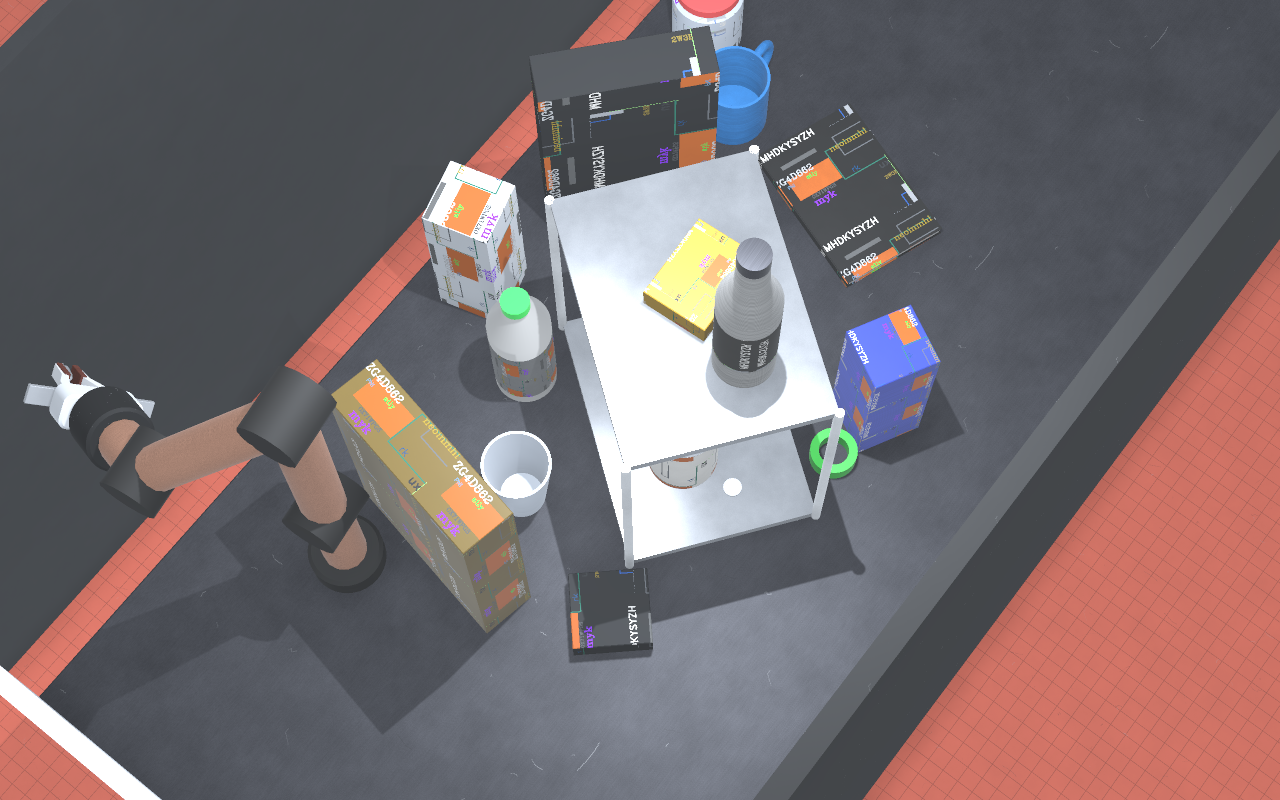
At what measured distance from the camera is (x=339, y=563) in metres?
2.164

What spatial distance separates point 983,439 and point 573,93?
579mm

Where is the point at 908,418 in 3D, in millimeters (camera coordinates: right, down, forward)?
(281, 19, 2224)

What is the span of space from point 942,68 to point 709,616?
0.697 meters

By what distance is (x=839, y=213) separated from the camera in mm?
2347

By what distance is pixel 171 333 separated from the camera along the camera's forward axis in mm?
2783

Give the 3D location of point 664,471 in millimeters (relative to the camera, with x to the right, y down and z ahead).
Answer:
(25, 74, 2196)

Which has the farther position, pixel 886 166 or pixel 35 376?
pixel 35 376

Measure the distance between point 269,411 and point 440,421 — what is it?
50.6cm

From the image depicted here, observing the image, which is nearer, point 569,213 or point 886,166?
point 569,213

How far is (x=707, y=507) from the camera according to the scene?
2.230 metres

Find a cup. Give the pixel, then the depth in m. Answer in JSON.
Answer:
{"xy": [518, 471], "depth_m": 2.248}

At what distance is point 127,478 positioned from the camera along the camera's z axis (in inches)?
76.65

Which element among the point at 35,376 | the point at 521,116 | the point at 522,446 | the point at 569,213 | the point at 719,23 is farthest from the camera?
the point at 521,116

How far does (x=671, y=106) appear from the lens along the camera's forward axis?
7.030 feet

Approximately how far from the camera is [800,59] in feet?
7.966

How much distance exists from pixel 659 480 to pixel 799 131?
1.469ft

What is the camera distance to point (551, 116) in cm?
211.5
